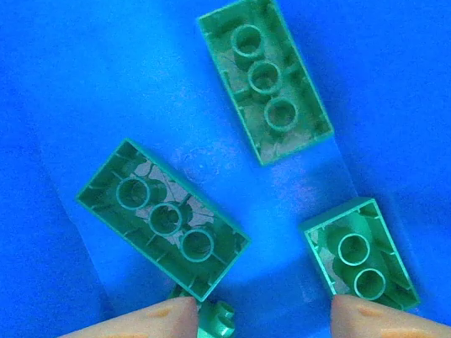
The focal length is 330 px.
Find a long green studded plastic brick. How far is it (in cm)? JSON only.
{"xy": [135, 193], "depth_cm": 13.7}
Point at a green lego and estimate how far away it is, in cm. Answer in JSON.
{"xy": [257, 59], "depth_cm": 13.3}
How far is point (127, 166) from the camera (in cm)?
13.8
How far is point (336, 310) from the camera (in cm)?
8.5
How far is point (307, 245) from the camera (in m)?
0.145
